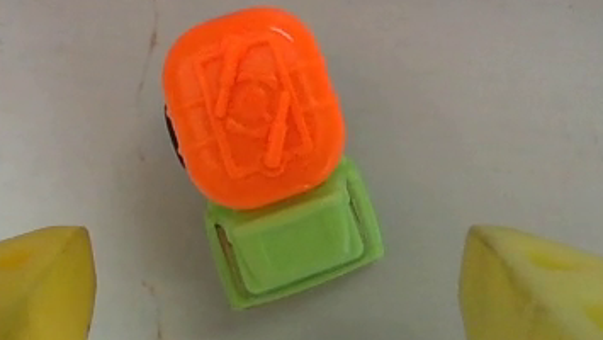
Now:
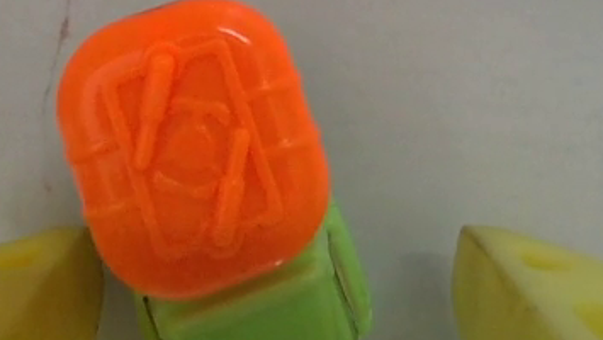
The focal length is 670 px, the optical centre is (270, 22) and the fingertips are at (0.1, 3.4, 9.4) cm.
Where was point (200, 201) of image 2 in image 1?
[258, 139]
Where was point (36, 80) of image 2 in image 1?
[132, 77]
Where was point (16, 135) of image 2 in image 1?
[118, 117]
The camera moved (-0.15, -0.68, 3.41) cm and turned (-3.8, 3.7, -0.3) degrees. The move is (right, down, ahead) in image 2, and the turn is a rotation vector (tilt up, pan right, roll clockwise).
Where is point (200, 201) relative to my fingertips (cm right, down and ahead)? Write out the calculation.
Same point in image 1: (258, 139)
Lens distortion: small
Corrected for the turn = (258, 139) rotated by (3.8, -3.7, 0.3) degrees = (214, 94)
Shift in y = 94 - 201 = -107 px
Pixels from centre = 94 - 22 = 72 px
Depth = (focal length × move down - pixels from centre × move ahead) / shift = (670 × (-0.68) - 72 × 3.41) / (-107) = (-455.6 - 245.52) / (-107) = -701.12 / (-107) = 6.6 cm
Right of the camera = (x - centre x) × depth / focal length = (200 - 270) × 6.6 / 670 = -0.7 cm
Down from the camera = (y - centre y) × depth / focal length = (201 - 22) × 6.6 / 670 = 1.8 cm
From the fingertips = (right, down, depth) - fingertips = (-0.7, 1.8, 6.6) - (0.1, 3.4, 9.4) = (-0.8, -1.6, -2.8) cm
Would closing now pinch that exact spot? no
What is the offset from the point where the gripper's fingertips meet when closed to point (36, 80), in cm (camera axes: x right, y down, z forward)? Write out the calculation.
Same point in image 1: (132, 77)
Lens distortion: small
Corrected for the turn = (132, 77) rotated by (3.8, -3.7, 0.3) degrees = (87, 32)
Shift in x = 87 - 36 = 51 px
Pixels from centre = 87 - 270 = -183 px
Depth = (focal length × move right - pixels from centre × move ahead) / shift = (670 × (-0.15) - (-183) × 3.41) / 51 = (-100.5 - (-624.03)) / 51 = 523.53 / 51 = 10.3 cm
Right of the camera = (x - centre x) × depth / focal length = (36 - 270) × 10.3 / 670 = -3.6 cm
Down from the camera = (y - centre y) × depth / focal length = (80 - 22) × 10.3 / 670 = 0.9 cm
From the fingertips = (right, down, depth) - fingertips = (-3.6, 0.9, 10.3) - (0.1, 3.4, 9.4) = (-3.7, -2.5, 0.9) cm
Would closing now pinch that exact spot? no
